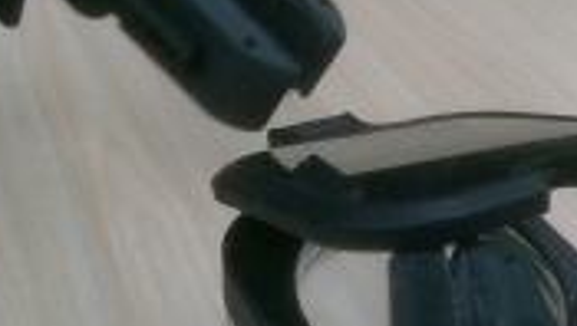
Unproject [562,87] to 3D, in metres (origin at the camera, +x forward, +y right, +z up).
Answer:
(0.373, 0.146, 0.041)

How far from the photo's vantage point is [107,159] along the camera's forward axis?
0.994 ft

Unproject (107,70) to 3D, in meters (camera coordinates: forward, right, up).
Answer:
(0.351, -0.082, 0.041)

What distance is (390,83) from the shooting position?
36.2cm

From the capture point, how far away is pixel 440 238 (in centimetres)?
10.8

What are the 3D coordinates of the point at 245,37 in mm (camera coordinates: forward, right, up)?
(167, -9, 28)

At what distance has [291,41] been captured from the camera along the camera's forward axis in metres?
0.184

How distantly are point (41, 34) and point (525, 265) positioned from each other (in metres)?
0.323

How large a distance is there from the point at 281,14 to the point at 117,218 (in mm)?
129

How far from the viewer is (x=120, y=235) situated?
27.4 cm

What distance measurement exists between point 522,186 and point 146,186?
0.201 metres

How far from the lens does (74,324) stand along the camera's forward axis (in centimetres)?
24.2

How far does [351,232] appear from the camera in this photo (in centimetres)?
10.7

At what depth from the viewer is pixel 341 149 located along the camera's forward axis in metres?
0.157

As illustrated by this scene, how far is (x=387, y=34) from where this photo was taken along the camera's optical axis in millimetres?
400
